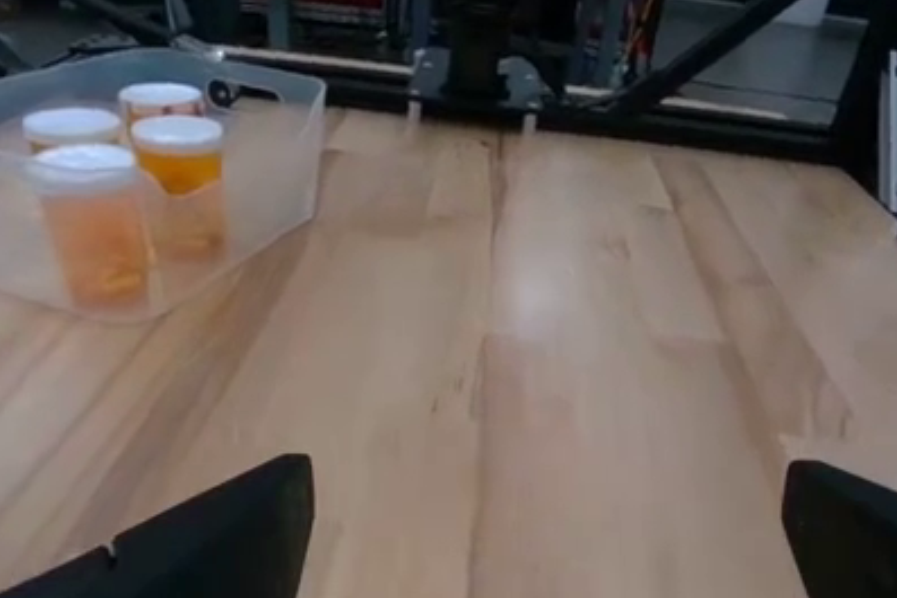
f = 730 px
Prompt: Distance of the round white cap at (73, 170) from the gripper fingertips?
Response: 31.3 cm

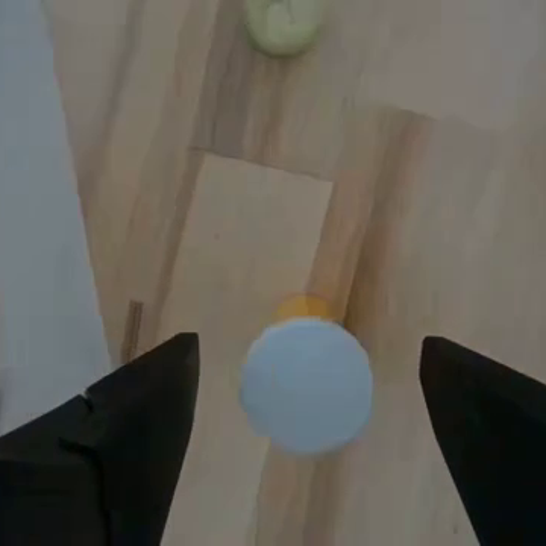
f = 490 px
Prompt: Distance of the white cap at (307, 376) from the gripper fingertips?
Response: 1.4 cm

